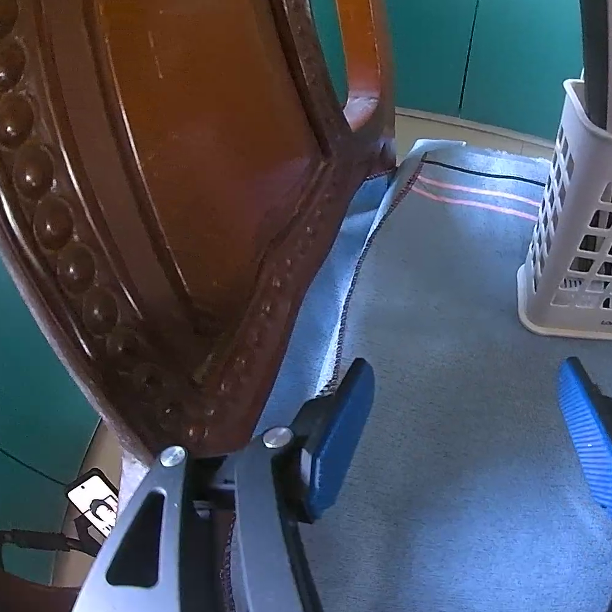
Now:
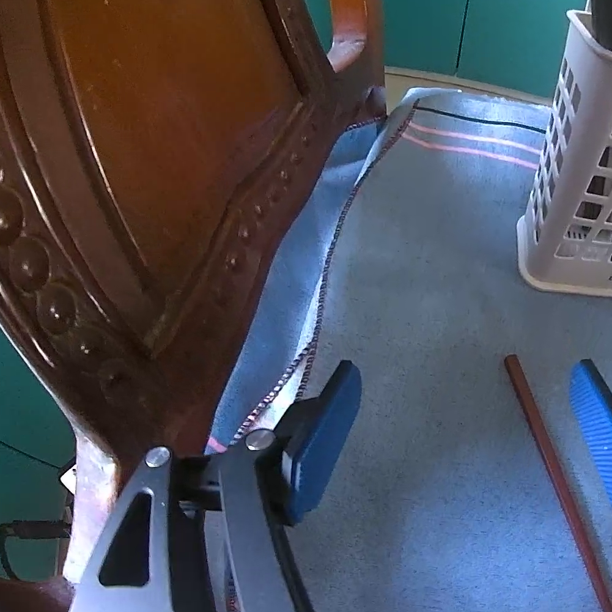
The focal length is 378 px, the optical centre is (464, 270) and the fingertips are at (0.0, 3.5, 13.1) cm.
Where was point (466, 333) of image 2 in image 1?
[470, 373]
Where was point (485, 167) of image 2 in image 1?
[488, 219]
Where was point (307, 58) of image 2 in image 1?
[329, 120]
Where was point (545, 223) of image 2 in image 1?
[542, 275]
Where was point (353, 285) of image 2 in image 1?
[369, 329]
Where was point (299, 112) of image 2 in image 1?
[322, 171]
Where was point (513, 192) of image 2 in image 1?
[513, 243]
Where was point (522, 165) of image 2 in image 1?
[522, 217]
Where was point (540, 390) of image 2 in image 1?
[540, 424]
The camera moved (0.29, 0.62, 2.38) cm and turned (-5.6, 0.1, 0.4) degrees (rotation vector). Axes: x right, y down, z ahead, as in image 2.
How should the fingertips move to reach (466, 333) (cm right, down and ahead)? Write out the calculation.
Same point in image 1: (470, 373)
Lens distortion: small
With the camera's turn undone = (470, 373) rotated by (5.6, -0.1, -0.4) degrees = (470, 334)
Parallax in x = 470 − 466 = 4 px, too small to triangulate
Estimated depth ≈ 20.9 cm
Right of the camera = (x − centre x) × depth / focal length = (466 − 464) × 20.9 / 378 = 0.1 cm
Down from the camera = (y − centre y) × depth / focal length = (333 − 270) × 20.9 / 378 = 3.5 cm
From the fingertips = (right, down, depth) − fingertips = (0.1, 3.5, 20.9) − (0.0, 3.5, 13.1) = (0.1, 0.0, 7.8) cm
If I closed now, would that point be between the fingertips? no
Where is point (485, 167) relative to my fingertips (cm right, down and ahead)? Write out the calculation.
Same point in image 1: (488, 219)
Lens distortion: too large to triangulate
Estimated depth ≈ 28.0 cm
Right of the camera ≈ 1.6 cm
Down from the camera ≈ -7.9 cm
From the fingertips = (right, down, depth) − fingertips = (1.6, -7.9, 28.0) − (0.0, 3.5, 13.1) = (1.6, -11.4, 14.9) cm
If I closed now, would that point be between the fingertips? no
